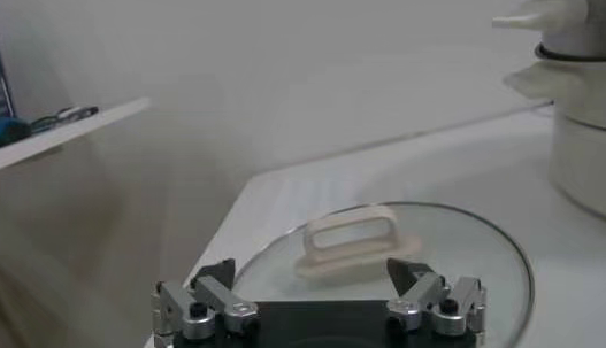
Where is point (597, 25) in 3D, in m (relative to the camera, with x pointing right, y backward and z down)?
(0.218, -0.284, -0.110)

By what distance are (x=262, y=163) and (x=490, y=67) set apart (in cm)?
44.5

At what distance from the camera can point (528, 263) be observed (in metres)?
0.32

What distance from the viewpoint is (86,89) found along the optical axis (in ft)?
2.42

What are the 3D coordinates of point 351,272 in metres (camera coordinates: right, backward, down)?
(0.047, -0.376, 0.098)

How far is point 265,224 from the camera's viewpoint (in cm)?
53.5

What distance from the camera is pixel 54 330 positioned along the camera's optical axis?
1.01 metres

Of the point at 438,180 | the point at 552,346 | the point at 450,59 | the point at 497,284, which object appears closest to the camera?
the point at 552,346

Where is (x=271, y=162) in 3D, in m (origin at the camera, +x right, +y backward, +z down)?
(-0.063, -0.756, -0.023)

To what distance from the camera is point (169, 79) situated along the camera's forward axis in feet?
2.35

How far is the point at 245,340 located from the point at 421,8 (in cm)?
62.7

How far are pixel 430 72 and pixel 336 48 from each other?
0.556 feet

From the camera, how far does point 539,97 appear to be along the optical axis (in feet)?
1.09

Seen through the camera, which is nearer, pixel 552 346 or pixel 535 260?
pixel 552 346

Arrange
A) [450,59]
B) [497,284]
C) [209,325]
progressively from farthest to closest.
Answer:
[450,59]
[497,284]
[209,325]

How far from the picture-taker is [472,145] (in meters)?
0.59

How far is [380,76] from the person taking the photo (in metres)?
0.68

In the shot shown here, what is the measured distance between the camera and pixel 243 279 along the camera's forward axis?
417 mm

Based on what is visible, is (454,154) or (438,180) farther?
(454,154)

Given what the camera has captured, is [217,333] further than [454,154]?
No

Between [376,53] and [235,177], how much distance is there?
1.192 feet

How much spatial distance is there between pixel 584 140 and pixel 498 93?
1.192ft

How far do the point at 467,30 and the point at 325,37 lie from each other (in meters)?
0.23
